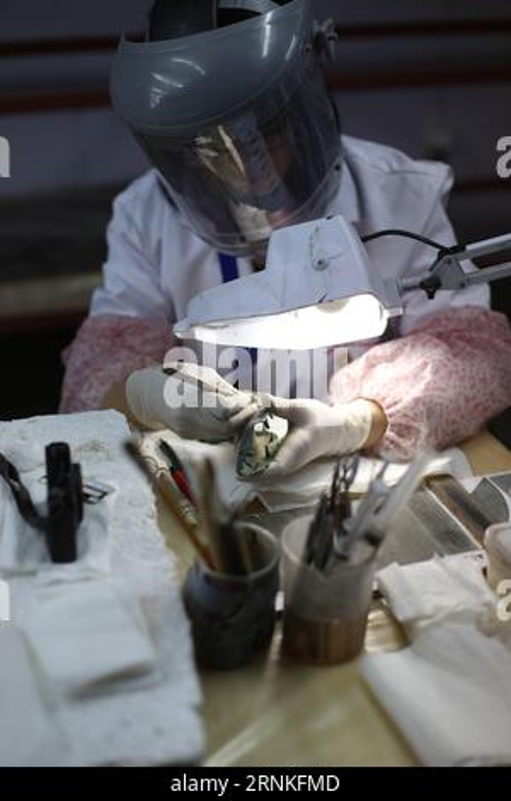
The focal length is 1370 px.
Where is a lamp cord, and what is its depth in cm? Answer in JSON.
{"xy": [406, 236], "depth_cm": 138.6}
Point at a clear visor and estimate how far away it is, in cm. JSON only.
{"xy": [256, 167], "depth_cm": 149.1}
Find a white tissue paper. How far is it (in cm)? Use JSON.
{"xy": [87, 638], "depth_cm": 111.9}
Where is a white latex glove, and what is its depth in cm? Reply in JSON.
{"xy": [188, 401], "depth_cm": 147.8}
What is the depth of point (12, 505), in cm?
126.4
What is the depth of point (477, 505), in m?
1.40
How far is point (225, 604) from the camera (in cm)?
116.0
